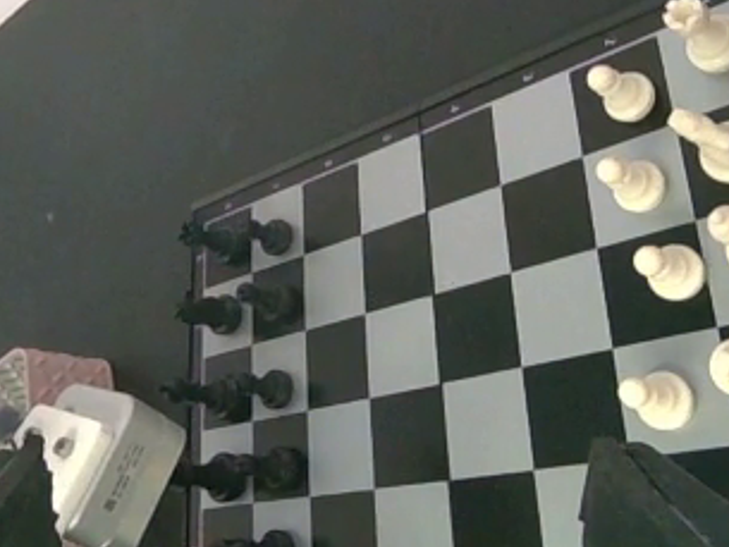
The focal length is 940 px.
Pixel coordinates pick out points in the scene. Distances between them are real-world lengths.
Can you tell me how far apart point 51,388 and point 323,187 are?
0.18 metres

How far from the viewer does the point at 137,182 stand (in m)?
0.51

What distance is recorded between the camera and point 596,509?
9.7 cm

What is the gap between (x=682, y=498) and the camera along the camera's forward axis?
81mm

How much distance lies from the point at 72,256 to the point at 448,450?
308 mm

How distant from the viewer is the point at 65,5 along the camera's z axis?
628 mm

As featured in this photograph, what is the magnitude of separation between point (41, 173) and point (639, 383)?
445 millimetres

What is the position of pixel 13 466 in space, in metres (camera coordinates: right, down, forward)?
(-0.032, 0.018, 0.085)

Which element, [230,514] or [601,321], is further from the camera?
[230,514]

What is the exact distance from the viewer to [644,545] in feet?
0.27

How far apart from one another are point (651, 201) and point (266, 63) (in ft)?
0.76

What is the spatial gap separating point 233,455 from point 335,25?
196mm

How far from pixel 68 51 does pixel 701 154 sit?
465 millimetres

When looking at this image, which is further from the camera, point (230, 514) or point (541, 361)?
point (230, 514)

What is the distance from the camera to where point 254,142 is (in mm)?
448

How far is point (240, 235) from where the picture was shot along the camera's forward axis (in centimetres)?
41.0

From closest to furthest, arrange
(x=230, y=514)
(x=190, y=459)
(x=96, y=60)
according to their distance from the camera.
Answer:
(x=230, y=514)
(x=190, y=459)
(x=96, y=60)

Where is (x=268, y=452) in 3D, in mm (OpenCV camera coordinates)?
(-38, 69, 374)

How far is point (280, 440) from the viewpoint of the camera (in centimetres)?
37.2

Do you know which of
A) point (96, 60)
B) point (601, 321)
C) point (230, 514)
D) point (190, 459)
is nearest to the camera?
point (601, 321)

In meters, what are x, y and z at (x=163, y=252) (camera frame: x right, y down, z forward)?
(-0.104, -0.011, 0.480)

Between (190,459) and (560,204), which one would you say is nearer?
(560,204)

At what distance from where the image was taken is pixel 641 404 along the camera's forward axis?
0.27 metres
